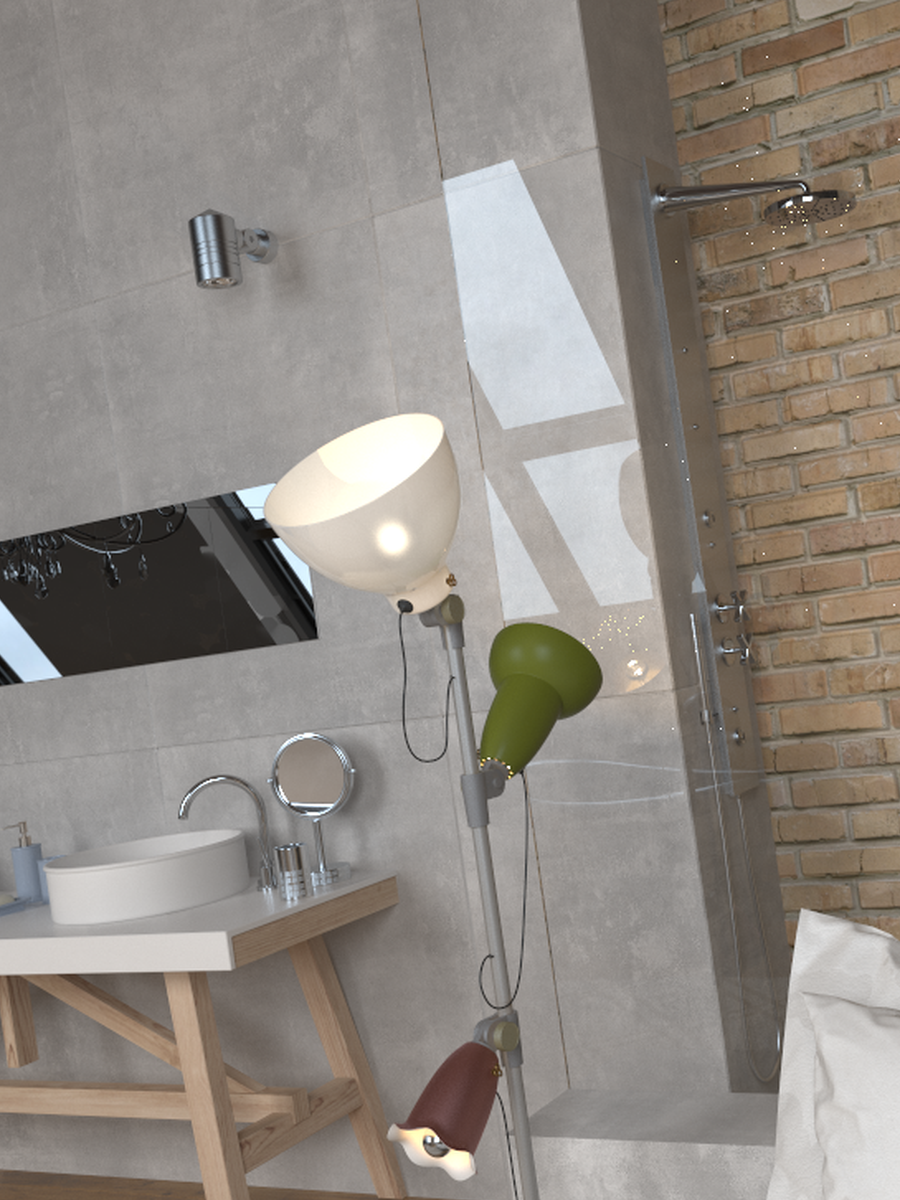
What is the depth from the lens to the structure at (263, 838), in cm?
340.0
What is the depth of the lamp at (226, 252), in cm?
332.2
